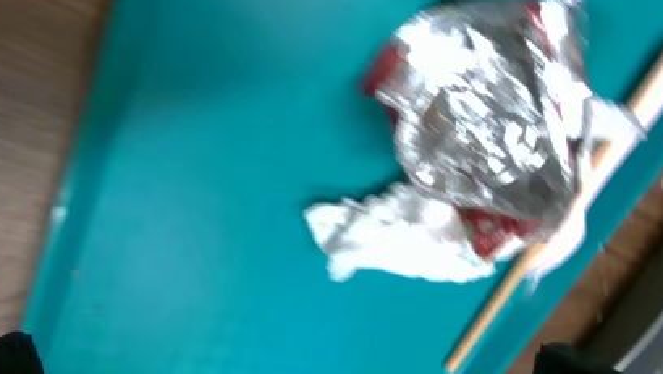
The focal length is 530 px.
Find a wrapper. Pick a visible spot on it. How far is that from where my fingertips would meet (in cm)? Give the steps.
Where the fingertips would meet: at (283, 361), depth ≈ 9.5 cm
Wrapper: at (477, 83), depth ≈ 22.0 cm
Ahead = object depth - fingertip depth = 22.0 - 9.5 = 12.5 cm
Right of the fingertips ≈ 8.0 cm
Down from the fingertips ≈ -7.2 cm
Total distance = √(ahead² + right² + down²) = √(12.5² + 8.0² + (-7.2)²) = 16.5 cm
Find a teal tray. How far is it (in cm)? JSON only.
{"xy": [223, 357], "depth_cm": 30.5}
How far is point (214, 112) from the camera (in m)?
0.23
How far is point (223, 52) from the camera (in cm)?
22.1
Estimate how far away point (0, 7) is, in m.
0.20
